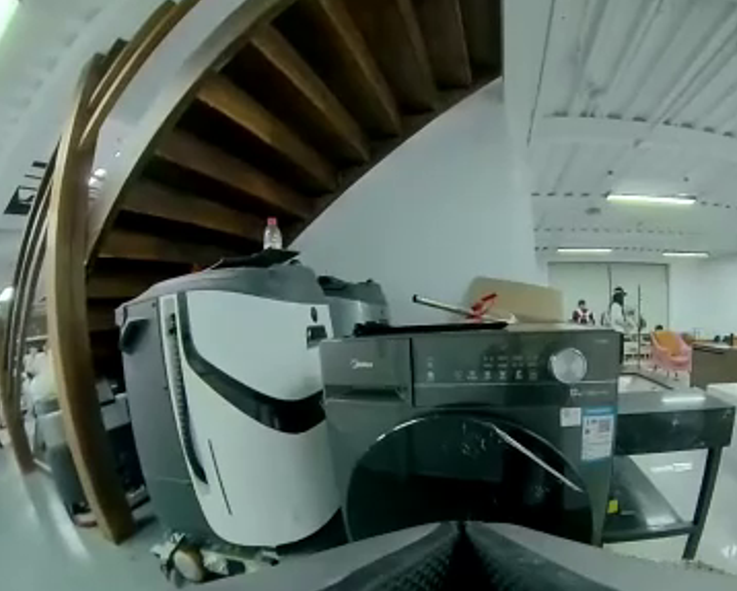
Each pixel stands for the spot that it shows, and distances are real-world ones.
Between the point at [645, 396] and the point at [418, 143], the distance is 2.11 m.
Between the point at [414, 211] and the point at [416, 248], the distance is 0.26 m.
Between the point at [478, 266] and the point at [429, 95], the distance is 1.21 m.
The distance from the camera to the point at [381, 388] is 0.60 m.
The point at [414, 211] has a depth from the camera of 2.17 m.
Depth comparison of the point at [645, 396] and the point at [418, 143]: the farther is the point at [418, 143].
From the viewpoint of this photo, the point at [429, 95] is 2.01 m away.
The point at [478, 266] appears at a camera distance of 2.05 m.
